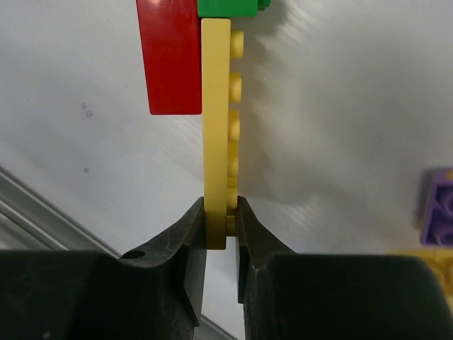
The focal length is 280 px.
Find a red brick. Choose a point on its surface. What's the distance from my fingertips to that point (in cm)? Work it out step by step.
Where the fingertips would meet: at (221, 203), depth: about 14.9 cm
Red brick: at (170, 57), depth: about 9.2 cm
Ahead = object depth - fingertip depth = 9.2 - 14.9 = -5.7 cm
Right of the fingertips: about -1.5 cm
Down from the fingertips: about -5.6 cm
Total distance = sqrt(ahead^2 + right^2 + down^2) = sqrt((-5.7)^2 + (-1.5)^2 + (-5.6)^2) = 8.1 cm
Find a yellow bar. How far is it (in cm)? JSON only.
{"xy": [215, 106], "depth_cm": 9.9}
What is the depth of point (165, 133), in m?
0.15
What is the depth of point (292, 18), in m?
0.12
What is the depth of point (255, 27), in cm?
12.4
